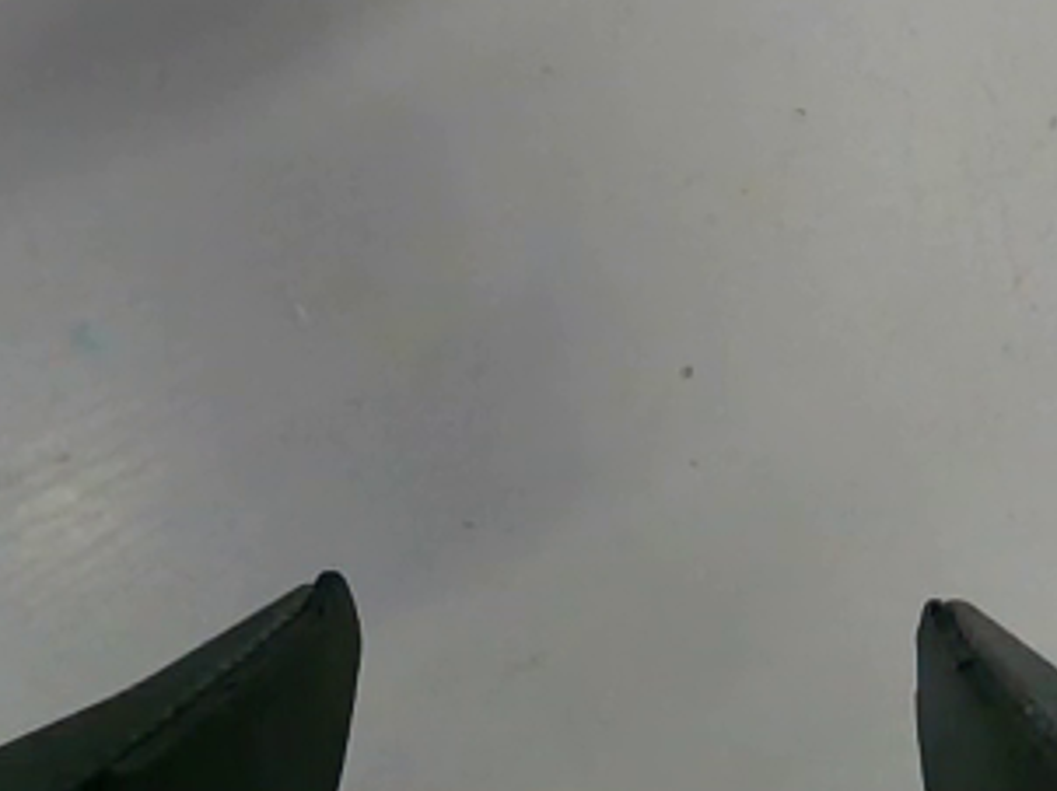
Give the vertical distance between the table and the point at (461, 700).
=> 0 centimeters
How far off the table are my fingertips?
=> 14 centimeters
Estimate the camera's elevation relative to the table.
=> 26 centimeters
